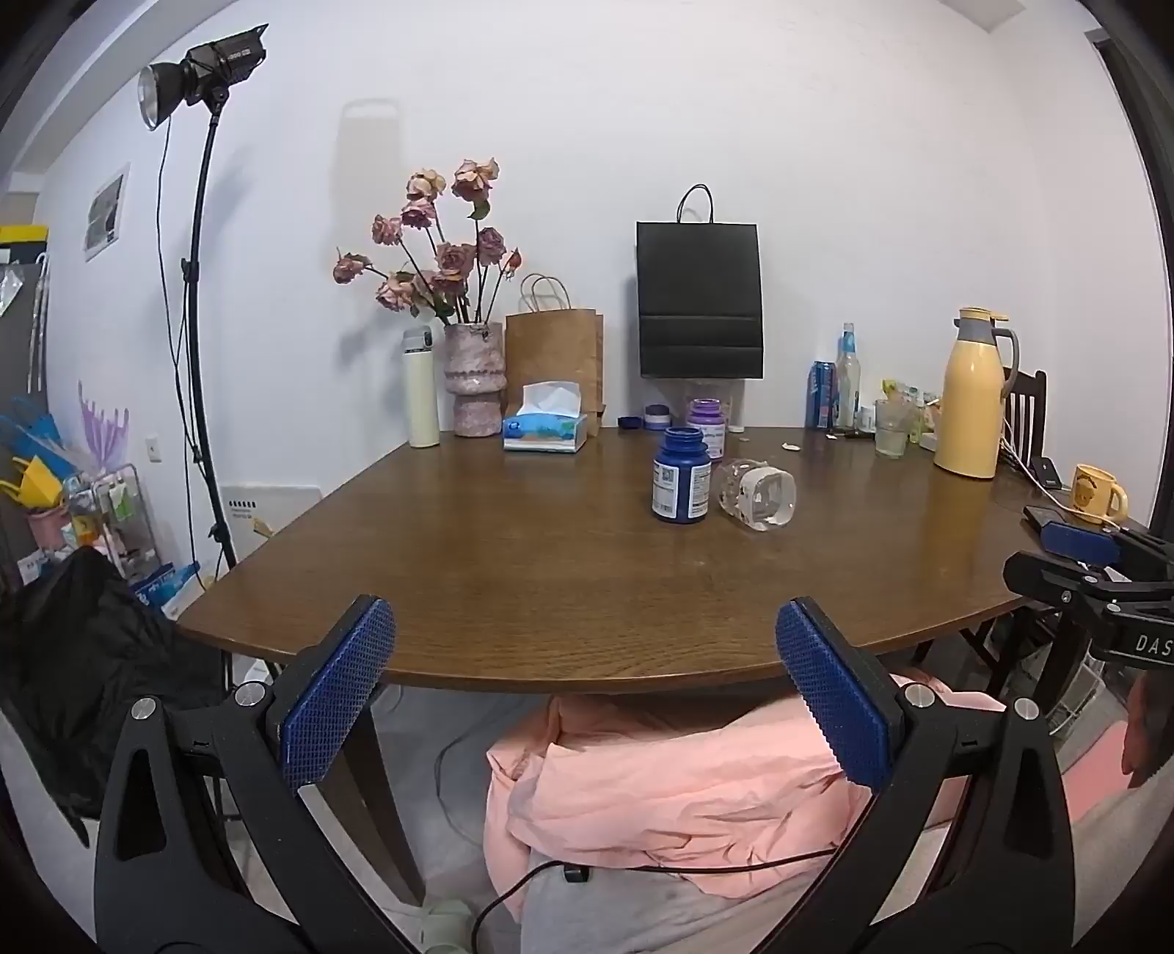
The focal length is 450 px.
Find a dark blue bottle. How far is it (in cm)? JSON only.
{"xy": [681, 475], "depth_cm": 47.4}
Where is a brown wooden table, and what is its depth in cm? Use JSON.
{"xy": [514, 573], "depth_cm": 39.4}
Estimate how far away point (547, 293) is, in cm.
95.2
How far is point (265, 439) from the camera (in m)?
1.050
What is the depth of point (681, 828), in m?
0.206
